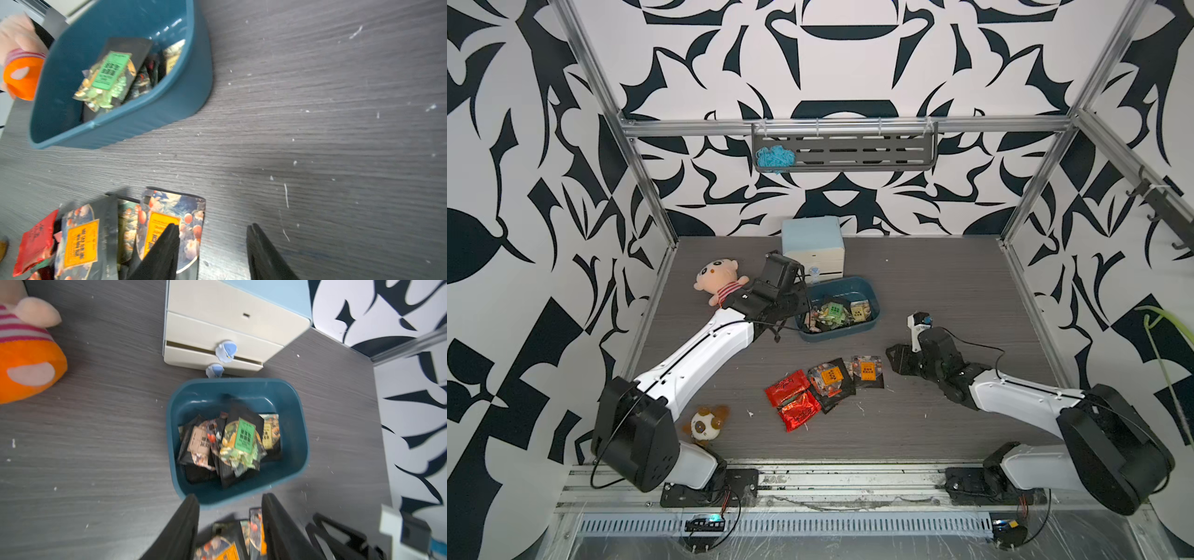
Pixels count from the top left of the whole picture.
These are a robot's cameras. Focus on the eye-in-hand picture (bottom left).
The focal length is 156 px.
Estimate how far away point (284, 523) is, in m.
0.064
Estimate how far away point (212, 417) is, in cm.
29.0
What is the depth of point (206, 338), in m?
0.219
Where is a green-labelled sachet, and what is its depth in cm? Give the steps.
Location: (244, 435)
Endpoints: (243, 451), (248, 422)
Size in pixels = sqrt((248 - 243)^2 + (451 - 422)^2) = 29 px
Physical size: about 4.6 cm
Depth = focal length * physical size / size in pixels = 156 * 4.6 / 29 = 24.7 cm
